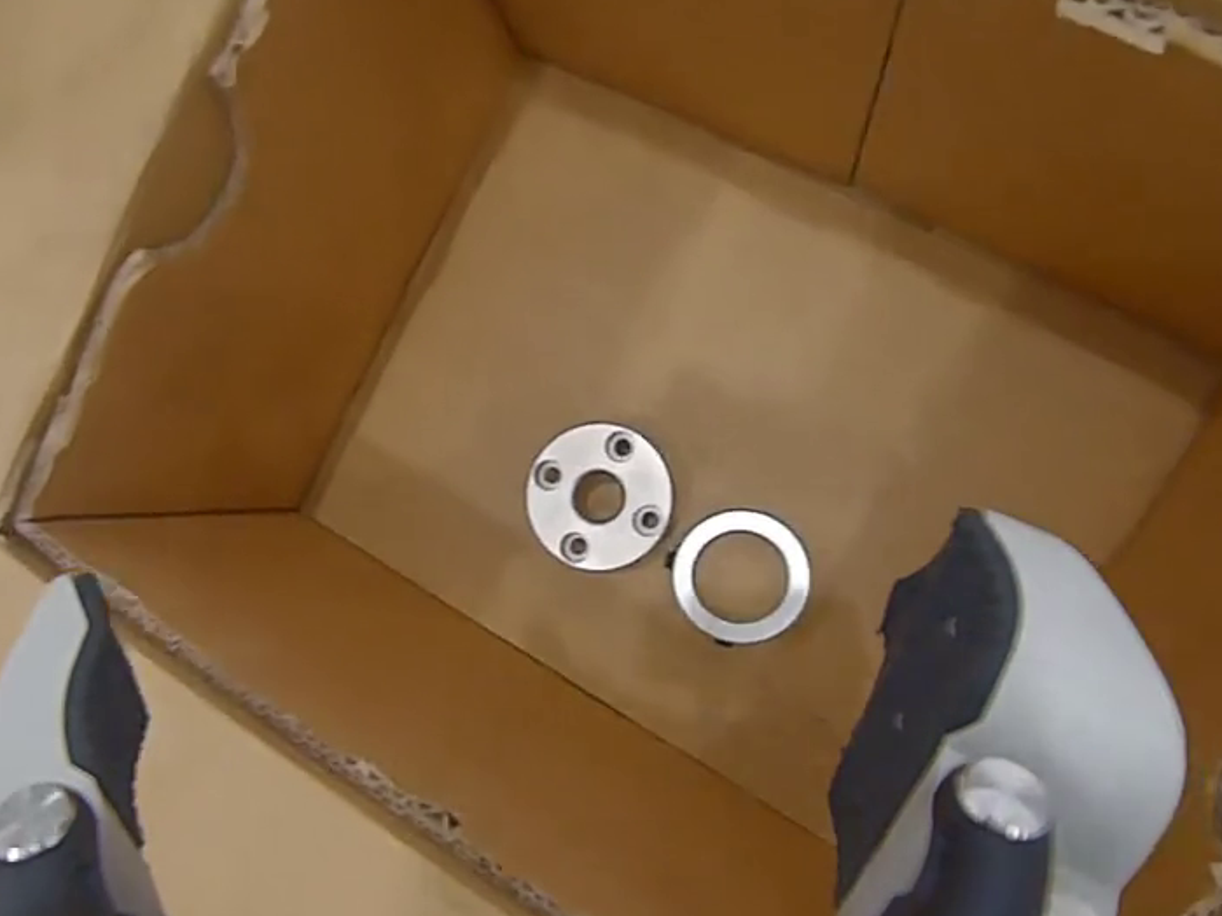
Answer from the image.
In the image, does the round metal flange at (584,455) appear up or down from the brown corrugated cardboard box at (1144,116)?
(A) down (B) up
A
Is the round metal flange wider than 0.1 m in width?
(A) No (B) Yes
A
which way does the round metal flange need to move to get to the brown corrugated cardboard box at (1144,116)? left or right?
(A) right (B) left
A
